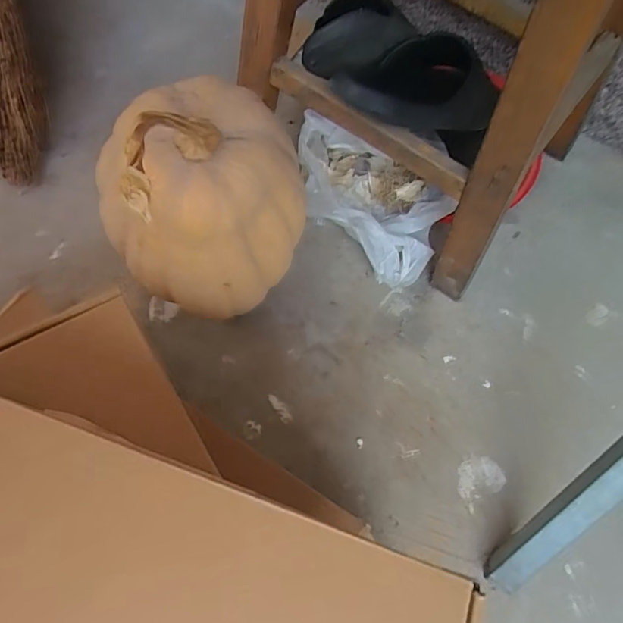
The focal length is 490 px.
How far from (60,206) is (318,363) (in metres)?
0.354

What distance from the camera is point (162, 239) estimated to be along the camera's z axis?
0.384 meters

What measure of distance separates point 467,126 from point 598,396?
31.6 cm

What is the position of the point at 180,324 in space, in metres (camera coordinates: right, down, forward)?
(-0.143, 0.014, 0.532)

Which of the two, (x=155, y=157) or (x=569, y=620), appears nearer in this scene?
(x=155, y=157)

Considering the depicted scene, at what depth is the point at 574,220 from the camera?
1.958ft

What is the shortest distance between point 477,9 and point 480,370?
386mm

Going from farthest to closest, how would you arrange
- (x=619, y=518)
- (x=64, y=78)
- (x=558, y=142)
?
1. (x=64, y=78)
2. (x=558, y=142)
3. (x=619, y=518)

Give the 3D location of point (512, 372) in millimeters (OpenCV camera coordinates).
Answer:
(216, 65, 525)

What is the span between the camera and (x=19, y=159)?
0.571 meters

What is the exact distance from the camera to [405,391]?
20.36 inches

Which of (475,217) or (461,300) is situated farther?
(461,300)

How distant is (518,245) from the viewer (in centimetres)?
57.8

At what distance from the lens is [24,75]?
0.548m

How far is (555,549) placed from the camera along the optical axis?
40.8 centimetres

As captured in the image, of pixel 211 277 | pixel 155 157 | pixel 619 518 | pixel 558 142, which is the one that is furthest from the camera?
pixel 558 142

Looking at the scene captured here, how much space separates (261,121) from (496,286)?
34.2cm

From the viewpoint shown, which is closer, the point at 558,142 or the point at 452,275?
the point at 452,275

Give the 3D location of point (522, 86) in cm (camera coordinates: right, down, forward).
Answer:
(14.4, -15.3, 33.3)

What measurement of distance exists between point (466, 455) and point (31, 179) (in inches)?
23.17

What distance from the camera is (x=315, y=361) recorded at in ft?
1.711

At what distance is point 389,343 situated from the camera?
0.535 m

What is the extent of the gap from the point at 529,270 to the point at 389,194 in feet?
0.624
